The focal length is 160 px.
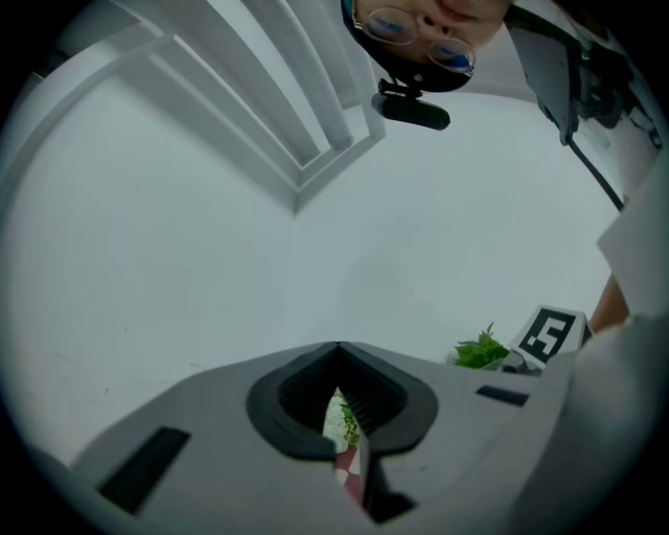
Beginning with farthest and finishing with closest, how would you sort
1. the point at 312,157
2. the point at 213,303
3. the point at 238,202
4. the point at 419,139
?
the point at 312,157, the point at 419,139, the point at 238,202, the point at 213,303

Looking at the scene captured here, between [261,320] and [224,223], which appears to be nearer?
[224,223]

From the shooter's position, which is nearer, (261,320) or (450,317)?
(450,317)

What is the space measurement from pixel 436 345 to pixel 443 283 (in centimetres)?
19.6

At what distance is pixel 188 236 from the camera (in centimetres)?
30.9

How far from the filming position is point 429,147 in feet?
1.88

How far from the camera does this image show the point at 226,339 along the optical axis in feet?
1.23

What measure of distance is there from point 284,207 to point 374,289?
569 mm

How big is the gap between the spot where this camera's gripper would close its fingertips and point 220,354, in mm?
445

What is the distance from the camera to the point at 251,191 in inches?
20.87

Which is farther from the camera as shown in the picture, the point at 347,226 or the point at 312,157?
the point at 312,157

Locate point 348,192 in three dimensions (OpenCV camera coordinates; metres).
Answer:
(0.067, -0.343, 0.686)

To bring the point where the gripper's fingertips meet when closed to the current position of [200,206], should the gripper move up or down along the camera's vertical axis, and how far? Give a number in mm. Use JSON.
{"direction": "up", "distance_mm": 218}

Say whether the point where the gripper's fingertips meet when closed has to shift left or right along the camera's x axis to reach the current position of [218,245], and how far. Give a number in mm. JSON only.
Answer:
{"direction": "left", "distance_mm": 341}

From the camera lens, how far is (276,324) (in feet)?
1.93

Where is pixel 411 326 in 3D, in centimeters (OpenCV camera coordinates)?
(24.5, 19.1, 45.4)

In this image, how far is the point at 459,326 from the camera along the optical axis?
0.39 meters

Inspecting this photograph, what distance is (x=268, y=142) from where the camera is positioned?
2.016 ft

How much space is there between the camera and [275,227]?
2.139 ft

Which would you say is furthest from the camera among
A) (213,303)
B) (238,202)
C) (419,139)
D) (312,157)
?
(312,157)

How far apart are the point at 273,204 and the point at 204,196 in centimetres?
32.7

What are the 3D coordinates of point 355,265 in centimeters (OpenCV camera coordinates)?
(8.1, -0.3, 58.5)

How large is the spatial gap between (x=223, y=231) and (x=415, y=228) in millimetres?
640

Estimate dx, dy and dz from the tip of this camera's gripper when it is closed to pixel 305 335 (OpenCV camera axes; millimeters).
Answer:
(-122, 224, 484)

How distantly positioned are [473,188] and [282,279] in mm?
869

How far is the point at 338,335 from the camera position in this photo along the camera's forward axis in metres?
0.54

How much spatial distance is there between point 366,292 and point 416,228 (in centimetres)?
29.5
